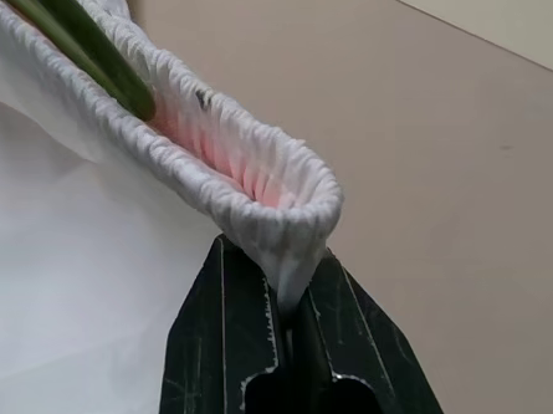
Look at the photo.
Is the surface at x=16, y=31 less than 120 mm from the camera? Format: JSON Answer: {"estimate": true}
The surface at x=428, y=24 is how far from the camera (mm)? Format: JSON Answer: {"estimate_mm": 304}
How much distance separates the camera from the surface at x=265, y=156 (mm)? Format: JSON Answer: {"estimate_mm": 77}
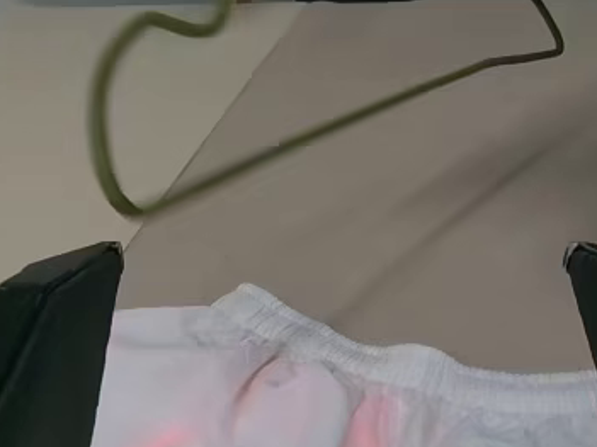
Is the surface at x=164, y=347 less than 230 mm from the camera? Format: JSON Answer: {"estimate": false}
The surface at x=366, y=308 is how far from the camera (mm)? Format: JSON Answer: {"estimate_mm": 340}
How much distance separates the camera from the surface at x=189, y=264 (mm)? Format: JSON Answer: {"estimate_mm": 384}
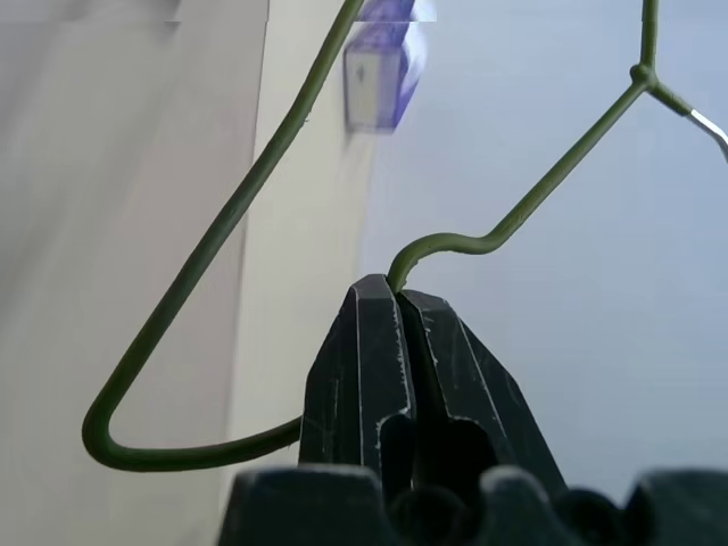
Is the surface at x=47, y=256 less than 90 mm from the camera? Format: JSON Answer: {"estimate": false}
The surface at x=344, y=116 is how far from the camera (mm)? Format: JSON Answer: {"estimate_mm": 512}
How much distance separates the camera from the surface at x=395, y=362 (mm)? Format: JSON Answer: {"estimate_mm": 65}
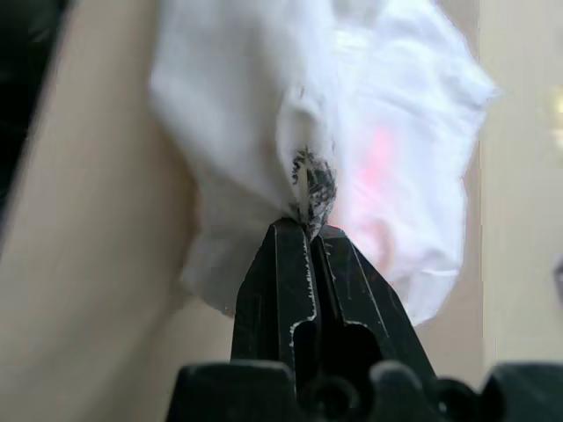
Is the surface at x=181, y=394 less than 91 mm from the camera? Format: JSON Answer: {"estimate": true}
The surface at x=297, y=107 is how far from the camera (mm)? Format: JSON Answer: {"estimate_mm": 76}
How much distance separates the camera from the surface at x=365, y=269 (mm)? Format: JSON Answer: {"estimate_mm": 70}
